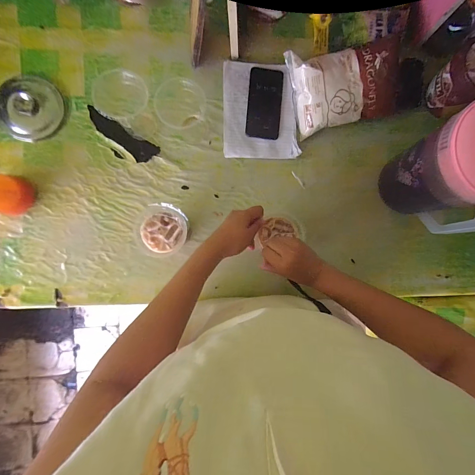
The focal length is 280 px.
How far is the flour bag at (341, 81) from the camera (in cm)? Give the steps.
Edges: (292, 93), (398, 73)
True size parallel to the image plane ≈ 23.1 cm
Size in the image = √((398 - 292)² + (93 - 73)²) = 108 px
Distance = focal length × true size / size in the image = 280 × 23.1 / 108 = 59.9 cm
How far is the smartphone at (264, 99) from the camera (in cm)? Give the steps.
Edges: (267, 68), (261, 138)
True size parallel to the image plane ≈ 16.0 cm
Size in the image = √((267 - 261)² + (138 - 68)²) = 70 px
Distance = focal length × true size / size in the image = 280 × 16.0 / 70 = 64.0 cm
